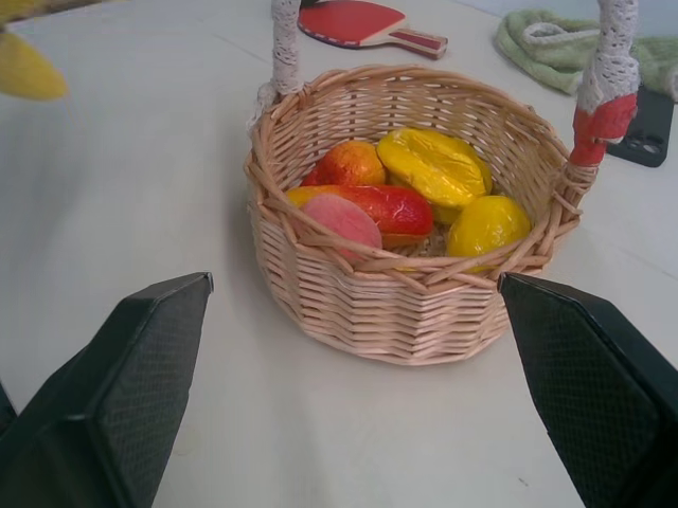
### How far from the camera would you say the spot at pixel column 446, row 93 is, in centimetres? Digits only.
33.2

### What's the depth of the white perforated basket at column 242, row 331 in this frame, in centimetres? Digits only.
not visible

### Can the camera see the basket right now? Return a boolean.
true

